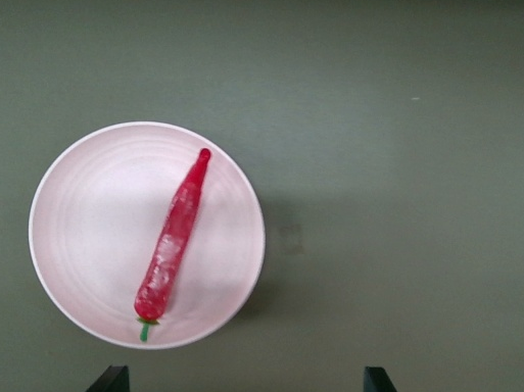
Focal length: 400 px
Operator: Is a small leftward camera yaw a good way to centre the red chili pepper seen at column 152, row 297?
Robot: yes
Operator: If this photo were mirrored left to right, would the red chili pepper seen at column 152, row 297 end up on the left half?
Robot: no
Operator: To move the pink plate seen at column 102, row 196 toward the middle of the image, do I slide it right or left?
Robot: right
